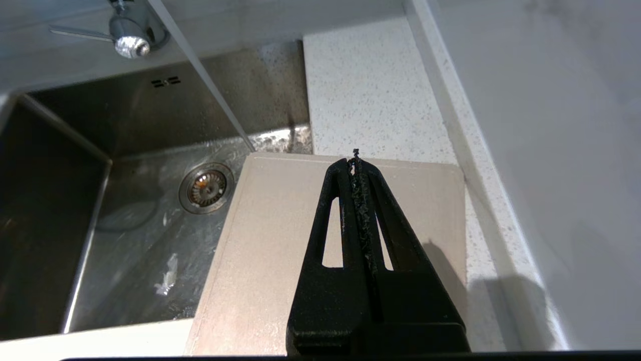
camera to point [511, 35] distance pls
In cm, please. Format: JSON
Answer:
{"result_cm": 25.2}
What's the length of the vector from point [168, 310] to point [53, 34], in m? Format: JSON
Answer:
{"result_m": 0.544}
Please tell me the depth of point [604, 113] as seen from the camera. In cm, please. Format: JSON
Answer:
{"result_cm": 17.6}
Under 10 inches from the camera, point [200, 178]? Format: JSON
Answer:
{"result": false}
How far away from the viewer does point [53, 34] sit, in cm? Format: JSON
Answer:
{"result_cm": 59.7}
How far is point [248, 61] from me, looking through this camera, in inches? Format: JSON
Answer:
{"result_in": 21.5}
